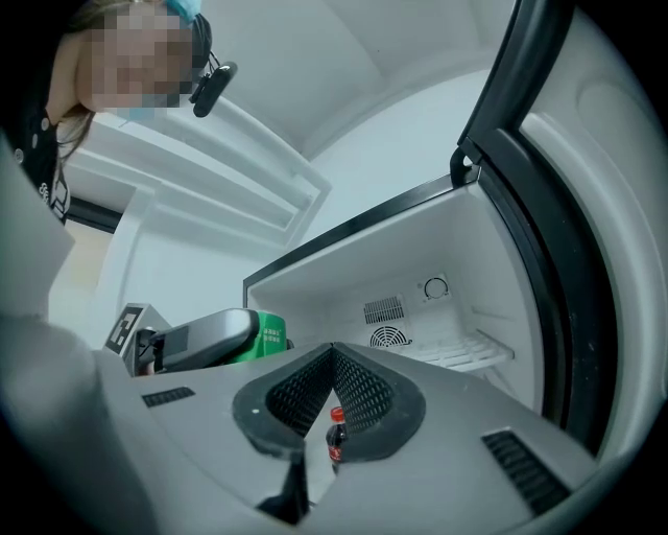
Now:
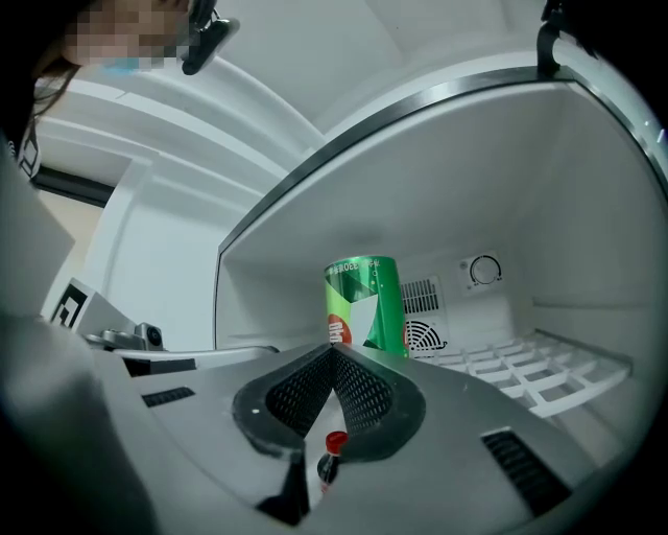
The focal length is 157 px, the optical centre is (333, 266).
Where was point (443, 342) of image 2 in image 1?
[408, 340]
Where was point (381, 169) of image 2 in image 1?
[349, 251]
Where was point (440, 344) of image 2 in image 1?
[406, 341]
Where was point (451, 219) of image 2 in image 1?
[399, 262]
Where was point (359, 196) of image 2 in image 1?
[340, 260]
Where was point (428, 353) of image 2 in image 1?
[397, 348]
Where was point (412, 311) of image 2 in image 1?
[386, 319]
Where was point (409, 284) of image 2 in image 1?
[382, 301]
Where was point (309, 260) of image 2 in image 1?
[311, 288]
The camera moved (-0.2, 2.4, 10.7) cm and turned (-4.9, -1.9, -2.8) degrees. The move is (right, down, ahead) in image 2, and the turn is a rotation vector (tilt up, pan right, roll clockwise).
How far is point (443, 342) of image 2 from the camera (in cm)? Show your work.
Same point in image 1: (408, 340)
Lens distortion: too large to triangulate
Estimated depth ≈ 18.8 cm
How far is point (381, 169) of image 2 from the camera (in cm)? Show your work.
Same point in image 1: (349, 251)
Lens distortion: too large to triangulate
Estimated depth ≈ 8.5 cm
